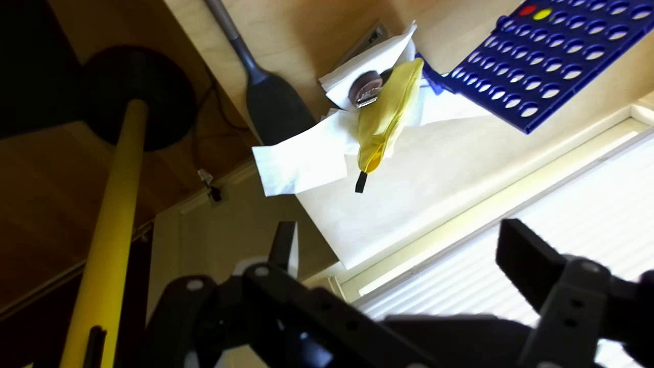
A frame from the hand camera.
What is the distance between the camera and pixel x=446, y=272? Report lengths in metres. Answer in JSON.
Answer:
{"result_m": 0.876}
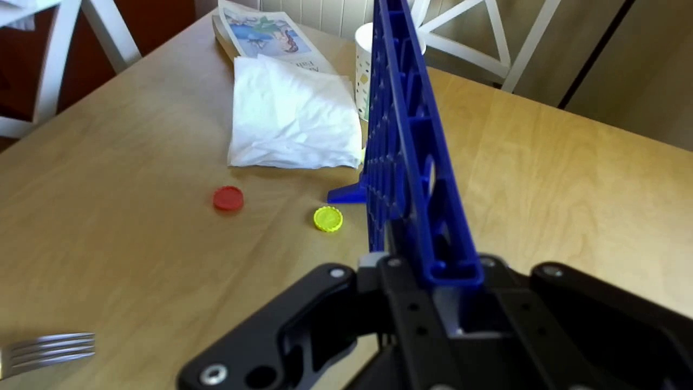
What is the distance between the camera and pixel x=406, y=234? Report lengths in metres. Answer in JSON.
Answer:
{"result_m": 0.143}
